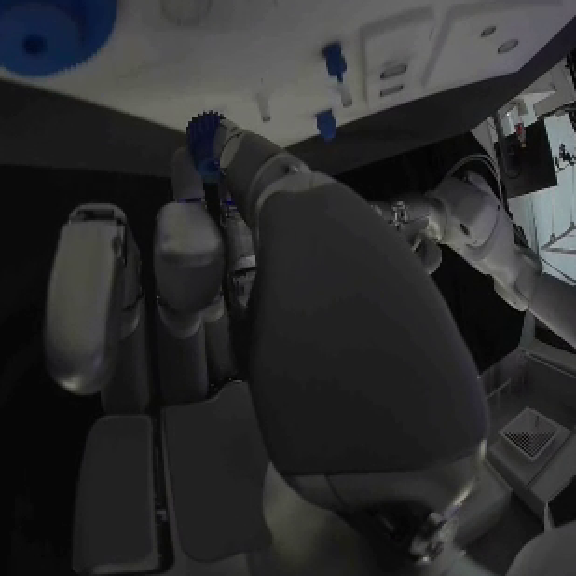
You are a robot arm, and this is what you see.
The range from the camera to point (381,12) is 10.1 cm.
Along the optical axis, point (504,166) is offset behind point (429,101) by 85.5 cm.
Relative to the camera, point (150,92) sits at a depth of 12.2 cm.
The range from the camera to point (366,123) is 30.4 cm.
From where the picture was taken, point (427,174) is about 108.2 cm away.
